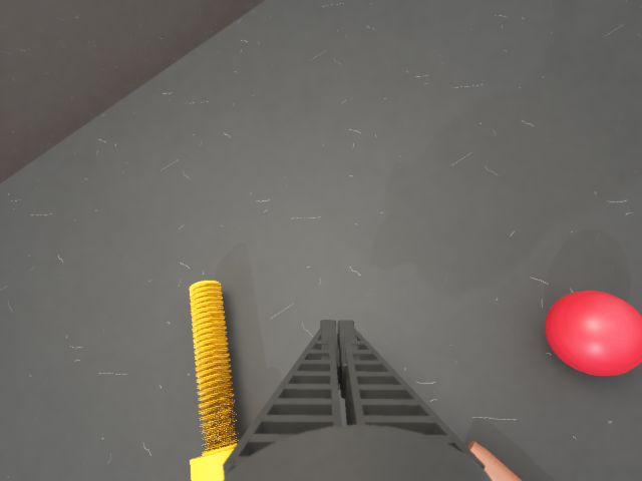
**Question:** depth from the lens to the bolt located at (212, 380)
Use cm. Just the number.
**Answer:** 18.9

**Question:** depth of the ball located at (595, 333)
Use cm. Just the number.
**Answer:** 15.3

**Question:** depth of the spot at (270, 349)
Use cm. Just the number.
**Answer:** 21.3

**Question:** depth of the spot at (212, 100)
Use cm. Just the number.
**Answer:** 30.9

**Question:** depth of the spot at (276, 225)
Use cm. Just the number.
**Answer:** 24.7

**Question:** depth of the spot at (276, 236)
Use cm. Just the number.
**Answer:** 24.3

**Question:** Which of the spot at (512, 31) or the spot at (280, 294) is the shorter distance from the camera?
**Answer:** spot at (280, 294)

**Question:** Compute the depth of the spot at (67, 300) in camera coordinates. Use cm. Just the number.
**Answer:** 25.3

